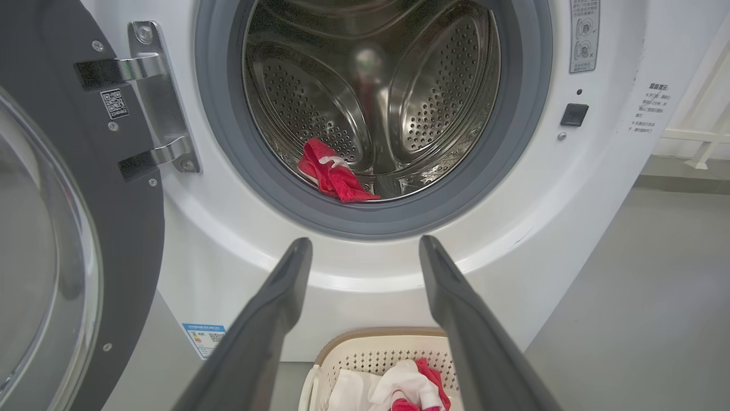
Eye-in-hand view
In this image, which is closer: the point at x=550, y=166 or the QR code located at x=114, y=104?
Answer:
the QR code located at x=114, y=104
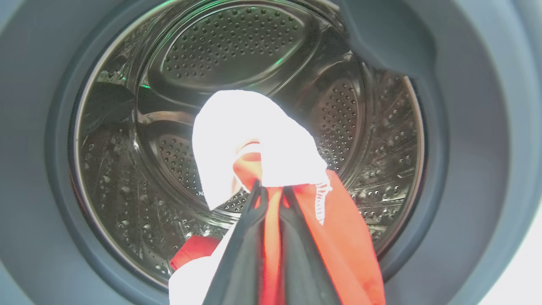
In this image, which is closer: the point at x=404, y=290 or the point at x=477, y=269?
Answer:
the point at x=477, y=269
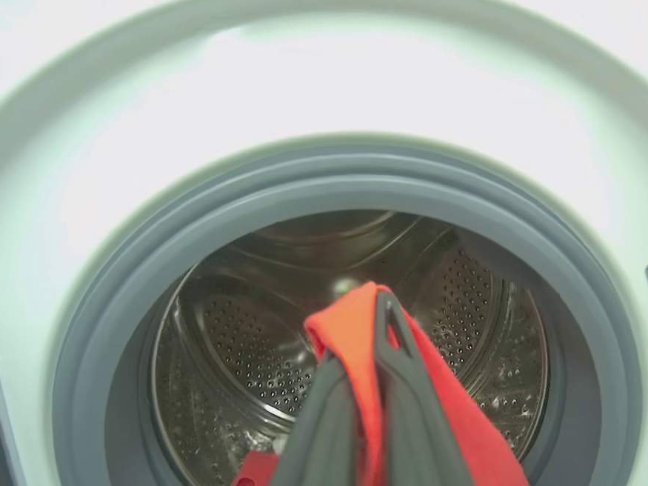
In this image, which is closer: the point at x=132, y=370 or the point at x=59, y=413?
Answer:
the point at x=59, y=413
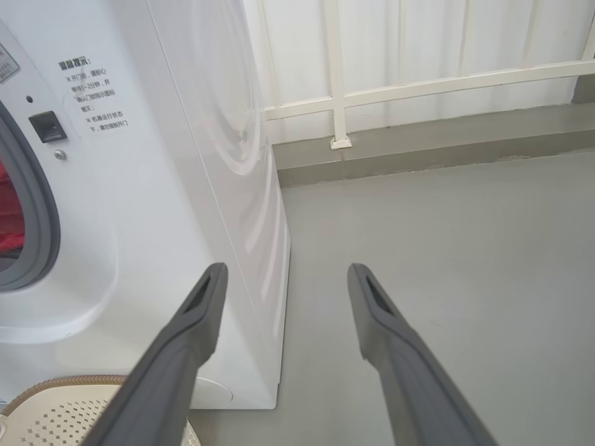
In this image, which is closer: the white railing located at x=438, y=81 or the point at x=287, y=425?
Answer:
the point at x=287, y=425
